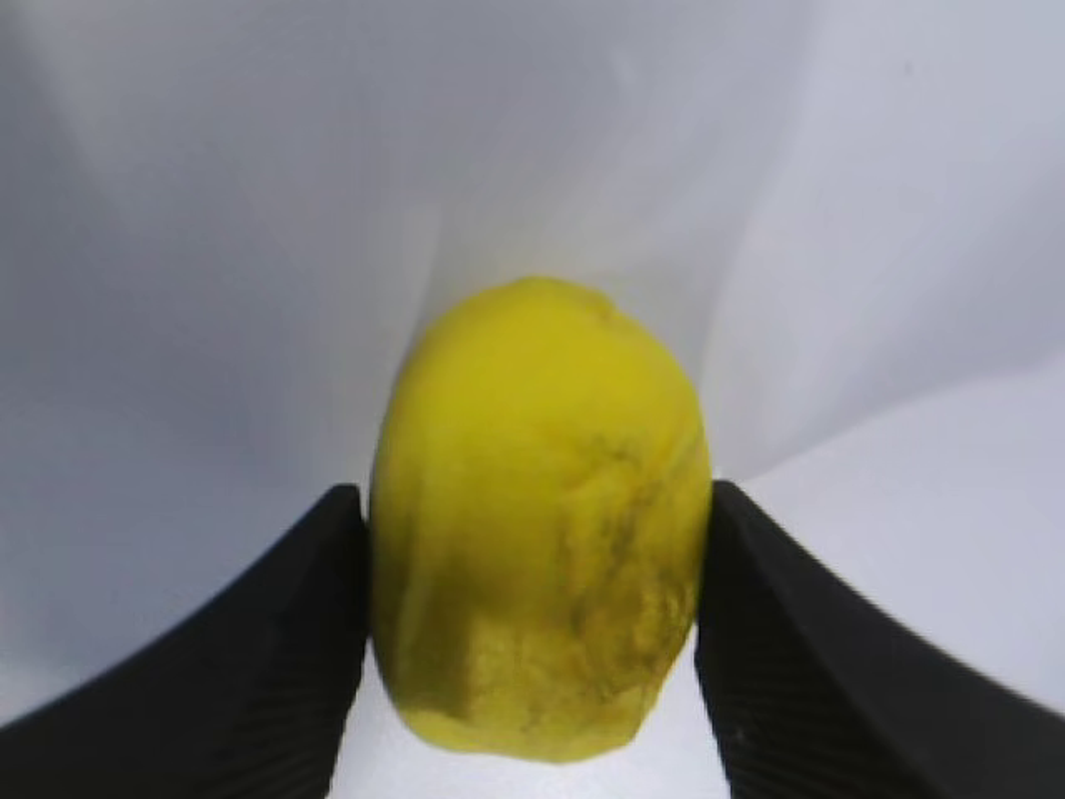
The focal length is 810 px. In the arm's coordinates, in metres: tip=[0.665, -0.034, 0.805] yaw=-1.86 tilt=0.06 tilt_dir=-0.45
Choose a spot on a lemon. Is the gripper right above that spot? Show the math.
Lemon: pixel (541, 525)
Going straight down, the gripper lands at: (528, 540)
Error right in the picture ≈ 0.001 m
Error up in the picture ≈ 0.015 m
Picture right, in the arm's axes = (cos(yaw), sin(yaw)) = (cos(-1.86), sin(-1.86)) = (-0.285, -0.958)
Picture up, in the arm's axes = (-sin(yaw), cos(yaw)) = (0.958, -0.285)
Move = error right × picture right + error up × picture up = 0.001 × (-0.285, -0.958) + 0.015 × (0.958, -0.285) = (0.014, -0.005) m
New position = tip + move = (0.665, -0.034) + (0.014, -0.005) = (0.679, -0.039) m
Length of the move = √(0.014² + (-0.005)²) = 0.015 m
Lined up (within 0.02 m)? 0.015 < 0.02, so yes
